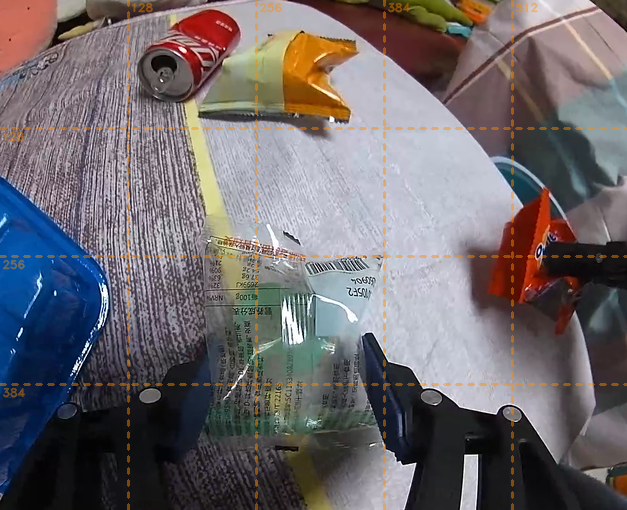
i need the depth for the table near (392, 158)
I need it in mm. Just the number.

203

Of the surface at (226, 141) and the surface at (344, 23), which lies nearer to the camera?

surface at (226, 141)

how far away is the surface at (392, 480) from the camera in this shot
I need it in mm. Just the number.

105

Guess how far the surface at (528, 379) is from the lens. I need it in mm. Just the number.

144

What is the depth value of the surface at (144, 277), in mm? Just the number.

127

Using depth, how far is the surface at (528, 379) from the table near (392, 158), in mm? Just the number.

184

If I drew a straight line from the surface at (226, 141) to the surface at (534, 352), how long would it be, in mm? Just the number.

258

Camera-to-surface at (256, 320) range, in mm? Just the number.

102

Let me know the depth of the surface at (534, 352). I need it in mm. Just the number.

155

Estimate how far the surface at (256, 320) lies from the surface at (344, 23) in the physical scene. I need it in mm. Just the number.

755

